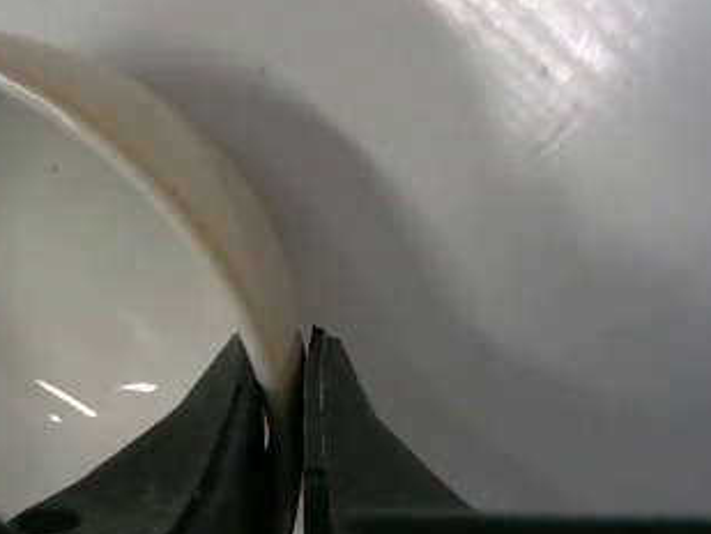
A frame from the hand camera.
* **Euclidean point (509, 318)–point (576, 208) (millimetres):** 24
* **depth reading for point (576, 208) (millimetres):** 148
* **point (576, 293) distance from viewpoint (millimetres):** 153
